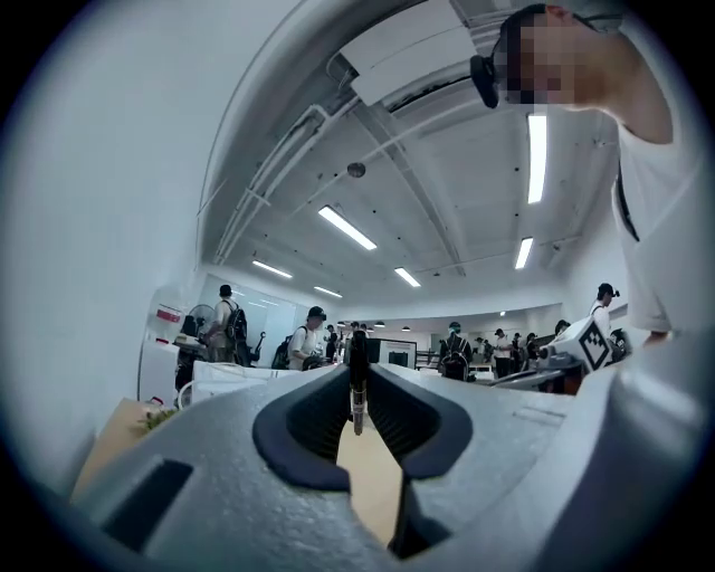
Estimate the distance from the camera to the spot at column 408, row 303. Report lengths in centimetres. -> 560 cm
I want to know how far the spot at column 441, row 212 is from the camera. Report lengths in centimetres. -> 290 cm
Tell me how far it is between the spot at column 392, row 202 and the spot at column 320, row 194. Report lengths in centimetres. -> 141 cm
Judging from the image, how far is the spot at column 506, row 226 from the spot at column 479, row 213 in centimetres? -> 79 cm
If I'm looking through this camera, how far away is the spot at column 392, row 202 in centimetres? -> 302 cm
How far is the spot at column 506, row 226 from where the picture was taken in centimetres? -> 276 cm
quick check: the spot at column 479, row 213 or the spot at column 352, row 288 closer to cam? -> The spot at column 479, row 213
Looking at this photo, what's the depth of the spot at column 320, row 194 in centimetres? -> 302 cm
